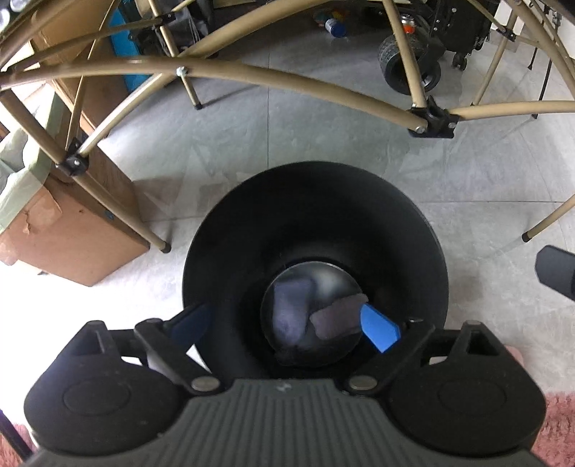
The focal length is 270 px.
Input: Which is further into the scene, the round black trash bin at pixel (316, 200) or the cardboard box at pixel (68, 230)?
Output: cardboard box
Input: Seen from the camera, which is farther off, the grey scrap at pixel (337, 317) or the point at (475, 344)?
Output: grey scrap at pixel (337, 317)
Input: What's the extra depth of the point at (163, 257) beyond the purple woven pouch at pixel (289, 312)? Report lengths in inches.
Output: 3.1
